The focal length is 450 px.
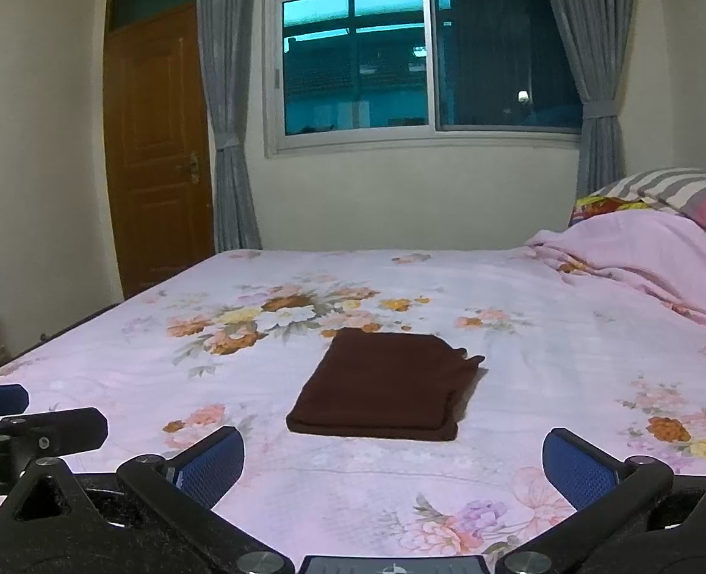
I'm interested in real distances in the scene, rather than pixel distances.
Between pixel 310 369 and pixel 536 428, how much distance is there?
0.37 metres

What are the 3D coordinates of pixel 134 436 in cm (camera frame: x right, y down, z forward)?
(-30.7, 19.8, 54.9)

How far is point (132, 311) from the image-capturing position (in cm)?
110.4

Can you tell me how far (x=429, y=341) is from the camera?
2.380 ft

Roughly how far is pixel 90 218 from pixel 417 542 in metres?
2.93

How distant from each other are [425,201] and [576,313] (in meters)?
1.44

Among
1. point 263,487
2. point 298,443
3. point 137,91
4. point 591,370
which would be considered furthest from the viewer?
point 137,91

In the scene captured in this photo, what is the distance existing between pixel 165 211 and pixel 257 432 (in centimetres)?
232.9

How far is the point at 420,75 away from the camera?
213.0cm

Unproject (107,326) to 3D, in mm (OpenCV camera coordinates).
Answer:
(-607, 87, 995)

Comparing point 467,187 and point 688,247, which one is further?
point 467,187

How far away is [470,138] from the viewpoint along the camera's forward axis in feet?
6.88

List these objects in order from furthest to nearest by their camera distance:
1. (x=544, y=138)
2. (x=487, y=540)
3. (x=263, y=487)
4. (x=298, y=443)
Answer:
1. (x=544, y=138)
2. (x=298, y=443)
3. (x=263, y=487)
4. (x=487, y=540)

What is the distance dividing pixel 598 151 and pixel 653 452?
1.81m

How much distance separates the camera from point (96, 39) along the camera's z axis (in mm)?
2356

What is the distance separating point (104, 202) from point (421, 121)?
2047mm

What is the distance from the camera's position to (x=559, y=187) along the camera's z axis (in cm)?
201.4

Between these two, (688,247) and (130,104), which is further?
(130,104)

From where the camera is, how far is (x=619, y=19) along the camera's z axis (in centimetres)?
162.5

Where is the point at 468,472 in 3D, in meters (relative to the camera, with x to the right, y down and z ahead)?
(0.121, 0.196, 0.439)

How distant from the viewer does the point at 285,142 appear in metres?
2.36

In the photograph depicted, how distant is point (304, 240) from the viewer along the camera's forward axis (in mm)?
2394

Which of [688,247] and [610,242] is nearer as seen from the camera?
[688,247]
